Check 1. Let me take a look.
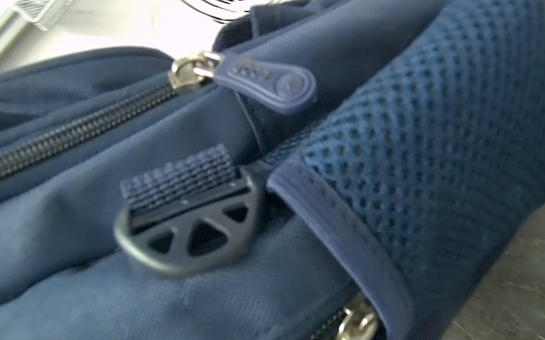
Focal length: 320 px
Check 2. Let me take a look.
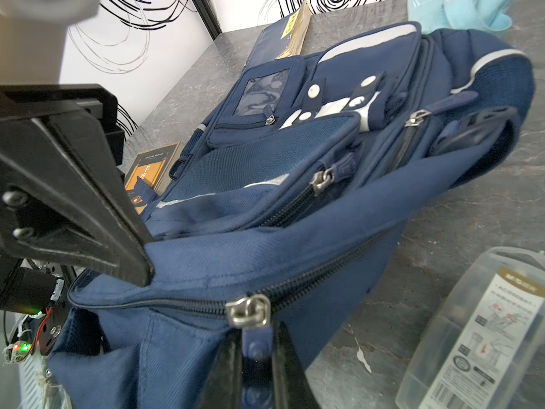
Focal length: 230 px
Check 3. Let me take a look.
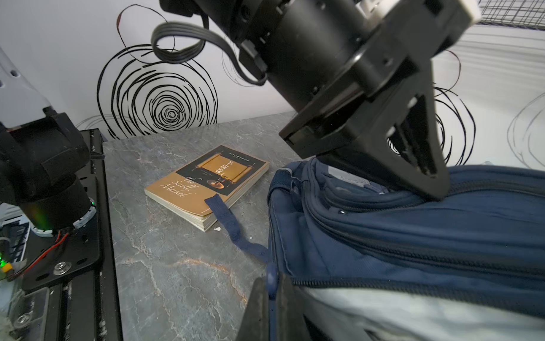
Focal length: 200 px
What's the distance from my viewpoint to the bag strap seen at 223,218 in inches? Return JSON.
{"value_in": 13.1}
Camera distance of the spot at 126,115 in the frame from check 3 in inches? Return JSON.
{"value_in": 21.4}
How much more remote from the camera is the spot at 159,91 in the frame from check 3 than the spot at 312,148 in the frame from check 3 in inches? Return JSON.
{"value_in": 17.2}
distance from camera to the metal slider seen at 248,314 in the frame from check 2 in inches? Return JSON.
{"value_in": 2.9}
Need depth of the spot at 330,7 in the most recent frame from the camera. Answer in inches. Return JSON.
{"value_in": 3.4}
